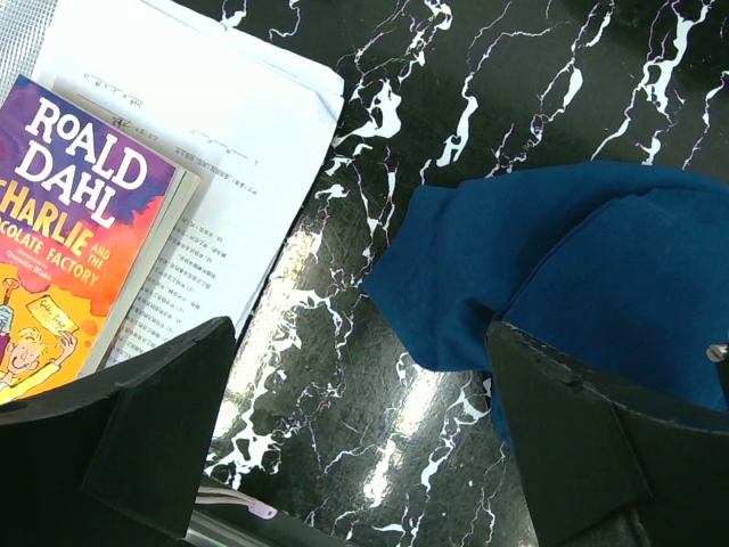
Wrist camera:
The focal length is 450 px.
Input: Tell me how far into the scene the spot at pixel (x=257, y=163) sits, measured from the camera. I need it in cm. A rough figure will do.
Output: Roughly 31 centimeters.
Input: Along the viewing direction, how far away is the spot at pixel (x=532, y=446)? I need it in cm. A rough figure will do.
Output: It's roughly 11 centimeters from the lens.
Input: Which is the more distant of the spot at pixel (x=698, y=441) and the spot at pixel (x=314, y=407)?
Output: Farther: the spot at pixel (x=314, y=407)
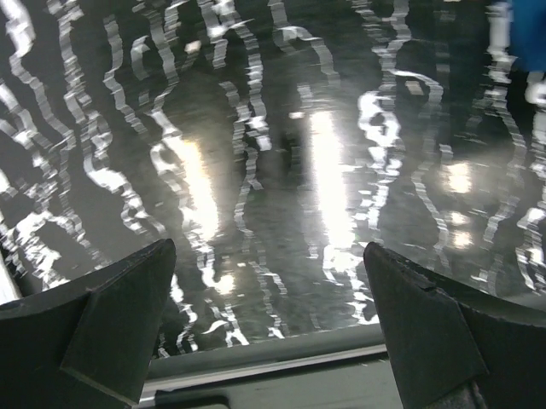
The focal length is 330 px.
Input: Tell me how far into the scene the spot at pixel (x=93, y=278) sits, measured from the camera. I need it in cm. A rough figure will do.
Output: Roughly 10 centimeters.
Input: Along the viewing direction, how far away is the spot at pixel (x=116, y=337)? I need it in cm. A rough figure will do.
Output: It's roughly 10 centimeters from the lens.
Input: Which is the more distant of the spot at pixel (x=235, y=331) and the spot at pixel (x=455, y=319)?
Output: Farther: the spot at pixel (x=235, y=331)
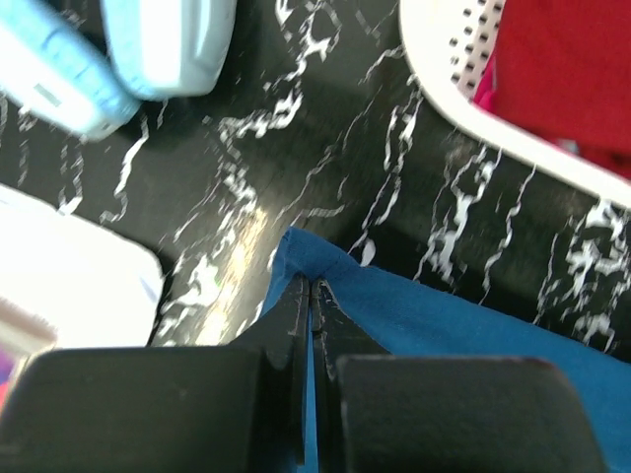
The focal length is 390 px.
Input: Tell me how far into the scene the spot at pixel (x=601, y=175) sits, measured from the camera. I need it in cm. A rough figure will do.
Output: Roughly 19 centimeters.
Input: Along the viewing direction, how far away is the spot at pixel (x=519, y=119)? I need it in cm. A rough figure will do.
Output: It's roughly 21 centimeters from the lens.
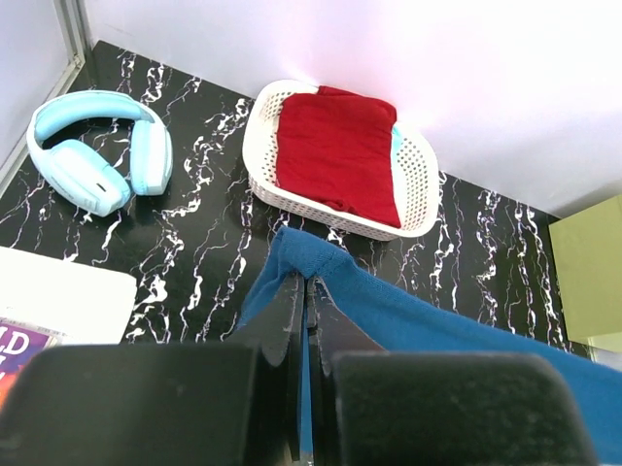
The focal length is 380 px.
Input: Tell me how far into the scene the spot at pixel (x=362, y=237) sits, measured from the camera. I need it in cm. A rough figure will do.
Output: Roughly 70 centimeters.
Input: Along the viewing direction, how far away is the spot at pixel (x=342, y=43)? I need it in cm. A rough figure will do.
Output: It's roughly 60 centimeters from the lens.
